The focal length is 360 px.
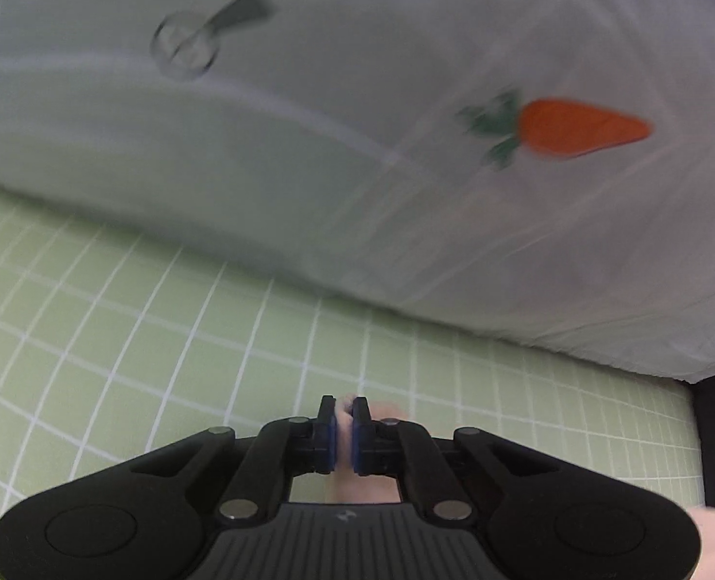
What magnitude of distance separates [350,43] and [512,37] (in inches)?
2.12

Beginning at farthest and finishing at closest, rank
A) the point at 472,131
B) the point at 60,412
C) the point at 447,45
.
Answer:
the point at 60,412 → the point at 472,131 → the point at 447,45

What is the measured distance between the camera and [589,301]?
0.220 meters

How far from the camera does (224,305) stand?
0.787 feet

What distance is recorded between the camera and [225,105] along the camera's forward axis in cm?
13.0

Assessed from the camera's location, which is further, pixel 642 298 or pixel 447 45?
pixel 642 298

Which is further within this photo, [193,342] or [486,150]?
[193,342]

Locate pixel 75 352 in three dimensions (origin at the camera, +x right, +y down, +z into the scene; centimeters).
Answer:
(-17.8, 3.6, 17.7)

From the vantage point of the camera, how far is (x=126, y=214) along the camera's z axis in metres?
0.218

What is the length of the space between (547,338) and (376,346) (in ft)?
0.519

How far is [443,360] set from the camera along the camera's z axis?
0.276 metres

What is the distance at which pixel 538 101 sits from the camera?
10.7 centimetres

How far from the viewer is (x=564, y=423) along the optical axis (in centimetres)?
27.6

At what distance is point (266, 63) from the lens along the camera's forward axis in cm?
11.2

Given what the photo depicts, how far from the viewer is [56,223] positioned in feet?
0.751

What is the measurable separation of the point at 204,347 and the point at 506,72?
21.7cm

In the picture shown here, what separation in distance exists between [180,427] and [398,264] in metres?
0.159

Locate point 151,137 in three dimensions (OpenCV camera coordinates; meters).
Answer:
(-0.100, -0.077, 0.147)

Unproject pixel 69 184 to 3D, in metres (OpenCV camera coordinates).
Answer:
(-0.200, -0.080, 0.188)

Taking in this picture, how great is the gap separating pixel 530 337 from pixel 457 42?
259 millimetres

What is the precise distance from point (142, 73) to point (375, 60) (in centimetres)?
9.8

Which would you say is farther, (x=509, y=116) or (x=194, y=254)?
(x=194, y=254)

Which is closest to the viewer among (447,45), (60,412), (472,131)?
(447,45)
